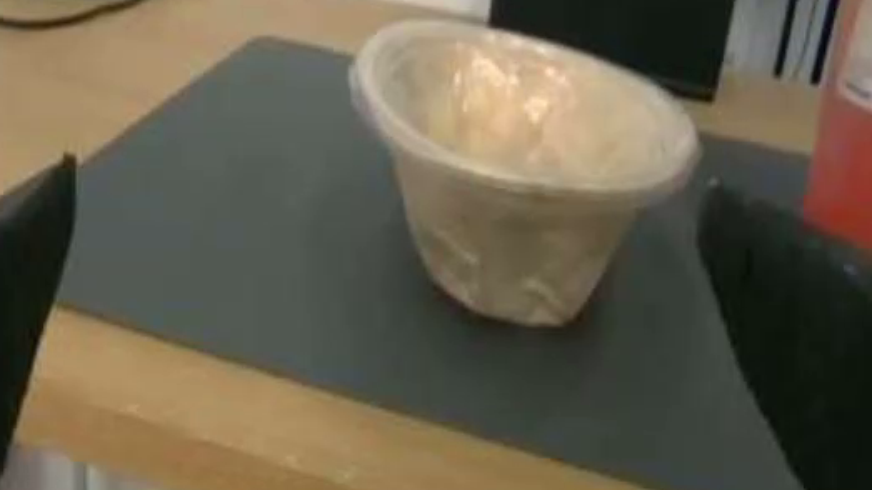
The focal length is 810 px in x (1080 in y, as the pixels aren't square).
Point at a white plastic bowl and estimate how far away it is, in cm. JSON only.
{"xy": [492, 205], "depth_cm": 29.6}
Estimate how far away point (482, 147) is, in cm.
42.5
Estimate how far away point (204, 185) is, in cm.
43.2
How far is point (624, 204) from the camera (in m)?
0.29
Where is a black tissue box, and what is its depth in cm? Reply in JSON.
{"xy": [642, 2], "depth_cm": 68.0}
